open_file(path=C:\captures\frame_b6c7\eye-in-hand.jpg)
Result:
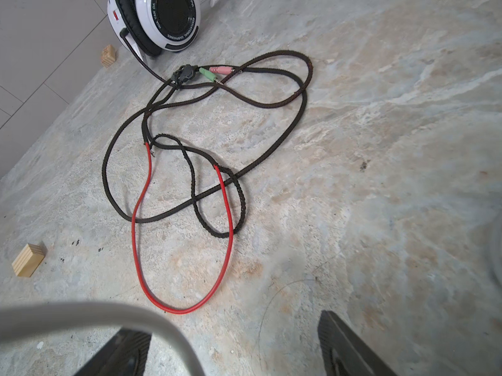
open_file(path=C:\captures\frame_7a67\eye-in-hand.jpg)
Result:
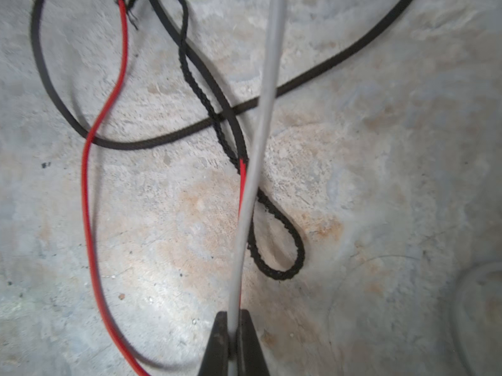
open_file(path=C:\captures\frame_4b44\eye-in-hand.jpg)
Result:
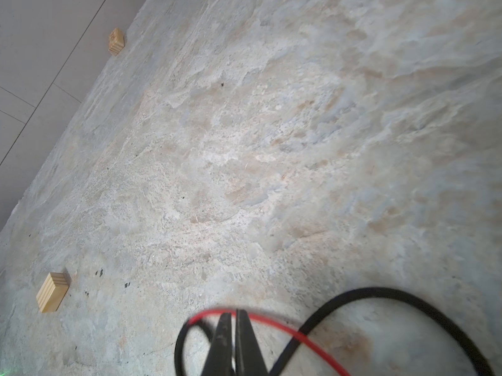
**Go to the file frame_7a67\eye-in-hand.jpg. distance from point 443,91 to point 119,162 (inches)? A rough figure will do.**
7 inches

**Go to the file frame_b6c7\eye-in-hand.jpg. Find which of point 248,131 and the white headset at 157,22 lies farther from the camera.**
the white headset at 157,22

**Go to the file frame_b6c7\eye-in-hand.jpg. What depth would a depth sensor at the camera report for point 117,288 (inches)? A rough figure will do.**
8 inches

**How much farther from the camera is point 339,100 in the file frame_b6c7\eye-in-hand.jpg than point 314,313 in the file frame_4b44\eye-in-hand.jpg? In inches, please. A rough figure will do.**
4 inches

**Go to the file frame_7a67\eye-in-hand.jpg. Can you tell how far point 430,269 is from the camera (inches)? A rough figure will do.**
4 inches

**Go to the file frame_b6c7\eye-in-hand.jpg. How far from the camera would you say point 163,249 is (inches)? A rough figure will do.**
8 inches

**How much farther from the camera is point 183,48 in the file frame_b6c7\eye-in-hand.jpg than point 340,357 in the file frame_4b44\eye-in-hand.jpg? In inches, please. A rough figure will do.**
11 inches

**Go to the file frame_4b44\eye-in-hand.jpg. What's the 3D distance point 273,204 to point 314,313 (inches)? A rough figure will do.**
3 inches

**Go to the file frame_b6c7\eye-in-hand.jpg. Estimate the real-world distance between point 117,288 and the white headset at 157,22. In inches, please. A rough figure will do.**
14 inches

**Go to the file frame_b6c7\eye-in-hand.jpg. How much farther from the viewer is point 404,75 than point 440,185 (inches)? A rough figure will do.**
2 inches

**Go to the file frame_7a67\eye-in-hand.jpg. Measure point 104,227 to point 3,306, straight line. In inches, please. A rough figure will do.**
3 inches

